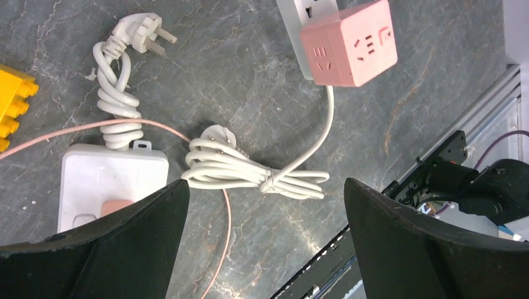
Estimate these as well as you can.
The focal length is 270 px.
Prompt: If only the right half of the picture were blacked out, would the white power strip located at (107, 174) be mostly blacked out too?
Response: No

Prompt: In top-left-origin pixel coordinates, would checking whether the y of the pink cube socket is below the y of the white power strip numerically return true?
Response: Yes

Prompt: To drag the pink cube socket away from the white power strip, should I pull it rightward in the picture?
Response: Yes

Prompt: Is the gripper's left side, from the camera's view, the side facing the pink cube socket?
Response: No

